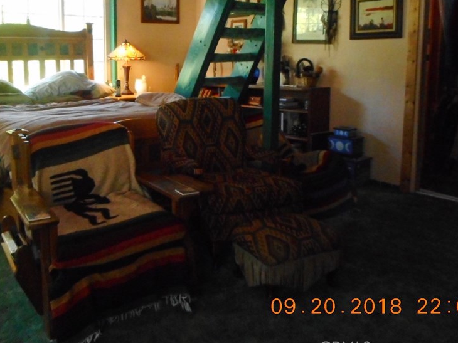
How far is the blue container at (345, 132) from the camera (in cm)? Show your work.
Edges: (333, 130), (358, 133)
Real size: about 24.9 cm
Size in pixels = sqrt((358 - 333)^2 + (133 - 130)^2) = 25 px
Focal length: about 460 px
Distance from the camera = focal length * real size / size in pixels = 460 * 24.9 / 25 = 458.2 cm
